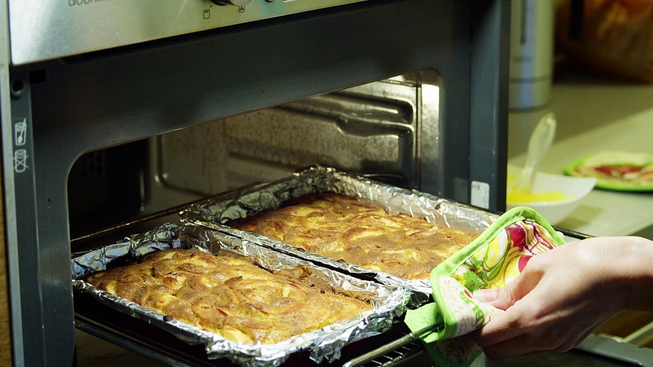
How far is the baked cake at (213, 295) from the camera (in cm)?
186.0
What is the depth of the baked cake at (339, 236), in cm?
204.9
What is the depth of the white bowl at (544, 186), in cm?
248.8
